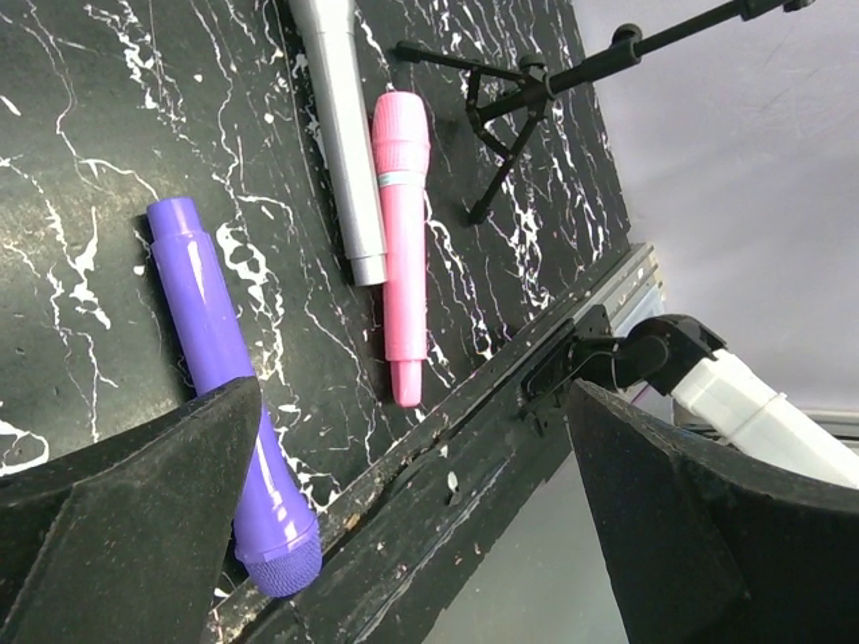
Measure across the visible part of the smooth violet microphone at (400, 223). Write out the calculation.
Real size ~ 23.4 cm
Edges: (400, 91), (400, 405)
Apparent size = 405 - 91 = 314 px
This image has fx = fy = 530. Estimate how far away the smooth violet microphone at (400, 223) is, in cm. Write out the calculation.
Depth = focal length * real size / apparent size = 530 * 23.4 / 314 = 39.5 cm
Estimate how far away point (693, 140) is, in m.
0.670
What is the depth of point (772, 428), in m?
0.458
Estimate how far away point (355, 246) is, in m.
0.373
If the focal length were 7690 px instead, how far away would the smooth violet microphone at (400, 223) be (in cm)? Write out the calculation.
Depth = focal length * real size / apparent size = 7690 * 23.4 / 314 = 573.1 cm
